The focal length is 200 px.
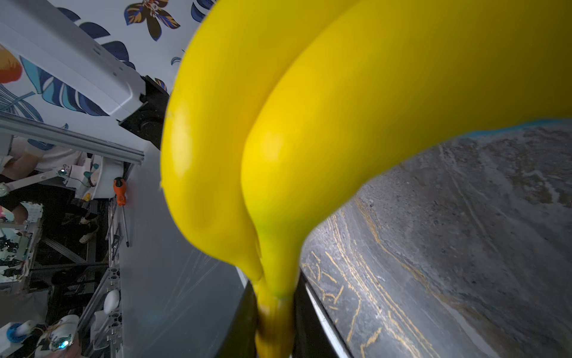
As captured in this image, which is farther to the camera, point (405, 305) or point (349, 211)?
point (349, 211)

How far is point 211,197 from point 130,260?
65.4 centimetres

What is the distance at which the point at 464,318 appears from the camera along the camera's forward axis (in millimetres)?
151

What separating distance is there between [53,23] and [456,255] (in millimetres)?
442

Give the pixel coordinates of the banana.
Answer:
(340, 124)

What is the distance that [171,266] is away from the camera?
1.350 ft

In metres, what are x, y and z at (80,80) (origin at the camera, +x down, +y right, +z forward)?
(-0.108, -0.242, 0.245)

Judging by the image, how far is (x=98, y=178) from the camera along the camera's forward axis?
2.171ft

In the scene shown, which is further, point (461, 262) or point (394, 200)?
point (394, 200)

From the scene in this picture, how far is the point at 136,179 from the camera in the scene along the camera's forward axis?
645 mm

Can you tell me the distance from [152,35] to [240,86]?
25.21 inches

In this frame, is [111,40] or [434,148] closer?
[434,148]

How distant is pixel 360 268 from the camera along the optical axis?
0.200 m

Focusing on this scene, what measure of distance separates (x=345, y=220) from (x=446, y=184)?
9.4 cm

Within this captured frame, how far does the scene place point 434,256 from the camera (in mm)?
168

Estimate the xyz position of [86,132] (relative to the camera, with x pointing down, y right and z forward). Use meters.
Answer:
(-0.114, -0.550, 0.575)

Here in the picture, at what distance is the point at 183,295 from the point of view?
1.197 ft

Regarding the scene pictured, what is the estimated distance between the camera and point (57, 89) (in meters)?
0.490
